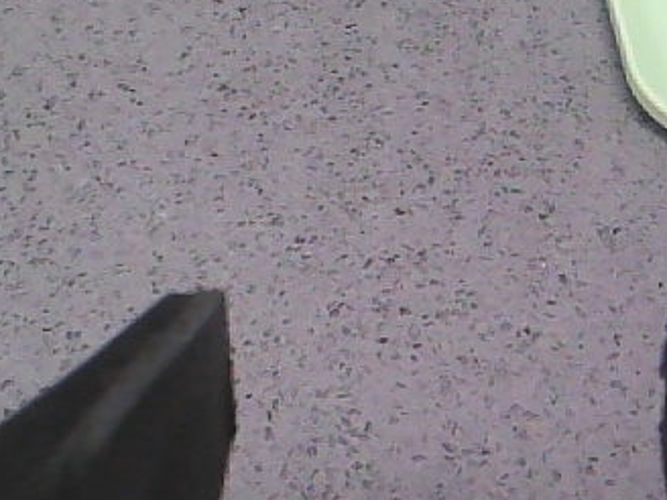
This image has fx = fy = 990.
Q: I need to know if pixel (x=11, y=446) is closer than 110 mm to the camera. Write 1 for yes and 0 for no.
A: 1
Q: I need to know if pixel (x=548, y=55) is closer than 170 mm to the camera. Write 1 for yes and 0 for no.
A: 0
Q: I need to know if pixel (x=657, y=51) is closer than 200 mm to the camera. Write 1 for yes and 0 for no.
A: 0
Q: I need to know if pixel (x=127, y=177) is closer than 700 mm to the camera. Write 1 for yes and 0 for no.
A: 1
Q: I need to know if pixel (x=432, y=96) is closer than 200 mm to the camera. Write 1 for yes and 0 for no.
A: 0
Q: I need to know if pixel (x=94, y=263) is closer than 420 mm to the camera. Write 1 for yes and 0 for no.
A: 1
